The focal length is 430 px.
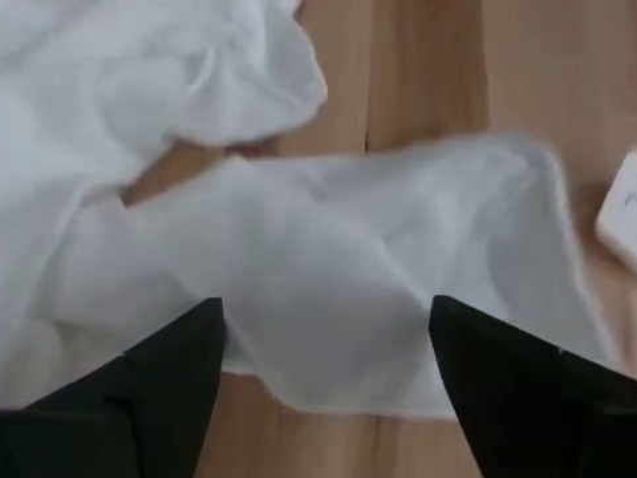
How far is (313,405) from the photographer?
112mm

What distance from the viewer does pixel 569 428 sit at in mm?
63

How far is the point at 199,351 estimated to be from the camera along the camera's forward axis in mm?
82

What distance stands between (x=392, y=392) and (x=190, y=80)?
0.107m

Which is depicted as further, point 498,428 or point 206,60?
point 206,60

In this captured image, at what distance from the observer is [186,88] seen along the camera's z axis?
12.7 cm

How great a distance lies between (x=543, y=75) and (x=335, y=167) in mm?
98

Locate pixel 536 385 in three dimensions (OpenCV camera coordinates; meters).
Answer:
(0.034, 0.023, 0.069)

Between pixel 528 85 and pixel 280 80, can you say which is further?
pixel 528 85

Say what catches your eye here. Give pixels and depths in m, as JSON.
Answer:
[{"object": "white cloth", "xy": [312, 266], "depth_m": 0.117}]

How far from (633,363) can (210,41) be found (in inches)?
6.40

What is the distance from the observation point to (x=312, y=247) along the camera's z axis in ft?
0.387

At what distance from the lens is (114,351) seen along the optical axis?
4.14 inches

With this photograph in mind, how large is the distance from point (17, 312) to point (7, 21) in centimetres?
9.6

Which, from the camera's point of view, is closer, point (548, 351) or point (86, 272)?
point (548, 351)

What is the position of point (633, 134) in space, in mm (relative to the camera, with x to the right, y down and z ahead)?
(118, -39, 167)

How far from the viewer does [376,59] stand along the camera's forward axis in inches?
6.29

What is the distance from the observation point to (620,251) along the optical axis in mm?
145
